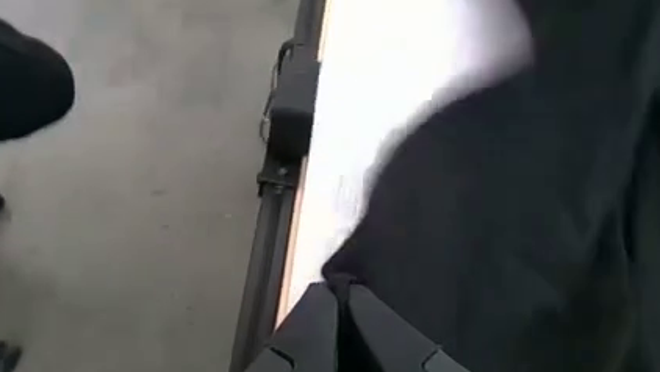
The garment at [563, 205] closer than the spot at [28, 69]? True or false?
true

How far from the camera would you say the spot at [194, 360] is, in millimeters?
Around 963 millimeters.

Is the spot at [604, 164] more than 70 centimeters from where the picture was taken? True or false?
false

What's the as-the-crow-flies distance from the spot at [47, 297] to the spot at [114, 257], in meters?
The distance is about 0.157 meters.

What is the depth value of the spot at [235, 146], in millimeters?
Looks like 1272 millimeters.

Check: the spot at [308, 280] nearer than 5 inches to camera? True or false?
false

